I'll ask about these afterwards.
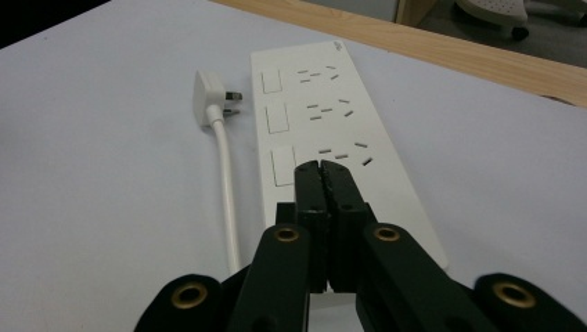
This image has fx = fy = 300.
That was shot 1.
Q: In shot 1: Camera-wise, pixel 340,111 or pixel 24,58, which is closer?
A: pixel 340,111
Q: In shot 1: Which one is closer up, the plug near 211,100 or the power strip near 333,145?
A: the power strip
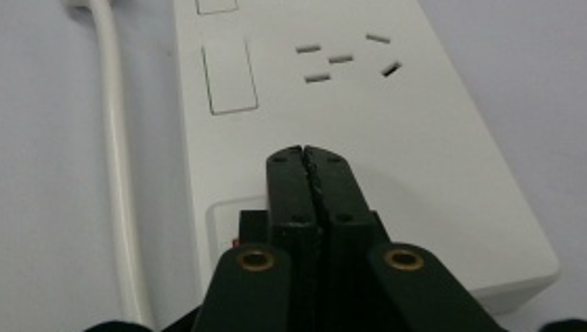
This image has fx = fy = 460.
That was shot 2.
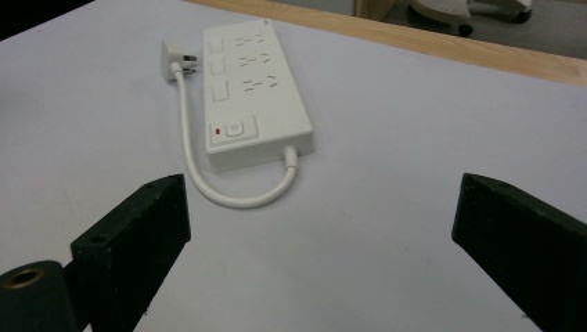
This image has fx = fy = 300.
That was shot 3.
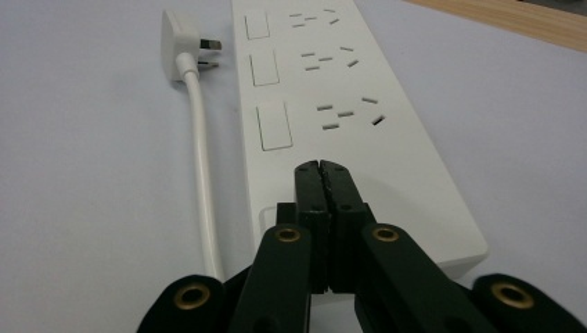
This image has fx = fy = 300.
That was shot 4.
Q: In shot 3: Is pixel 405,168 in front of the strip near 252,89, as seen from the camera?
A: yes
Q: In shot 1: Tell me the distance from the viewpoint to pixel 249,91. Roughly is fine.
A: about 28 centimeters
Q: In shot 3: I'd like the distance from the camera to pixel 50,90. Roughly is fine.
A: about 35 centimeters
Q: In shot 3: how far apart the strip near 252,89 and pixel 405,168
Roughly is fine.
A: about 15 centimeters
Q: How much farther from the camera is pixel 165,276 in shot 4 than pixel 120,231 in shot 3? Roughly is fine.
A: 7 centimeters
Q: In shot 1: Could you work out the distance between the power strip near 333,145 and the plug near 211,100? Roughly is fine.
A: about 10 centimeters
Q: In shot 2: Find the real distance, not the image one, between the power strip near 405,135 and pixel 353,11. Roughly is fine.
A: about 5 centimeters
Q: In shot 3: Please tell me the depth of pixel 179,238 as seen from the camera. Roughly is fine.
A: about 9 centimeters
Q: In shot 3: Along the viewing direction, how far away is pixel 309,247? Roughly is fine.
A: about 20 centimeters
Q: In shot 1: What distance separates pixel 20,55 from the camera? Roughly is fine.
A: about 35 centimeters
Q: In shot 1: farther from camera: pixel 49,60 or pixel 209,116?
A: pixel 49,60
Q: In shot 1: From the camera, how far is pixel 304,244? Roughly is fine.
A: about 6 centimeters
